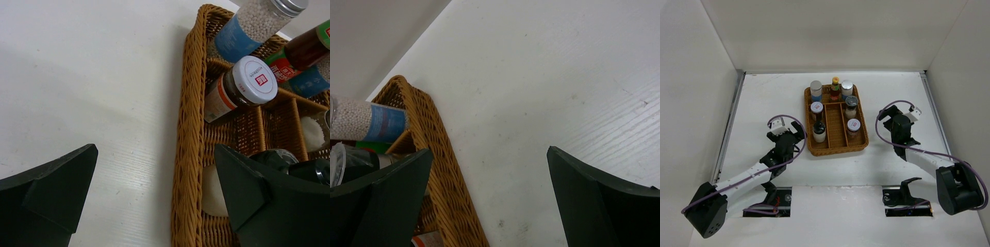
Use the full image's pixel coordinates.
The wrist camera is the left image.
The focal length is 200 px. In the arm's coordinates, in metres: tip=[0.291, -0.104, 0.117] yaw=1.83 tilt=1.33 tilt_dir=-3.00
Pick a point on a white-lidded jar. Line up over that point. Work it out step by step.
White-lidded jar: at (247, 85)
Spot straight below the gripper: (121, 174)
Error right in the image ≈ 0.110 m
Error up in the image ≈ 0.088 m
Image right, in the arm's axes = (cos(yaw), sin(yaw)) = (cos(1.83), sin(1.83)) = (-0.256, 0.967)
Image up, in the arm's axes = (-sin(yaw), cos(yaw)) = (-0.967, -0.256)
Move = error right × image right + error up × image up = 0.110 × (-0.256, 0.967) + 0.088 × (-0.967, -0.256) = (-0.113, 0.084) m
Goal = tip + move = (0.291, -0.104) + (-0.113, 0.084) = (0.178, -0.020) m
Distance to move = √((-0.113)² + 0.084²) = 0.141 m
Lined up already (within 0.02 m)? 0.141 ≥ 0.02, so no
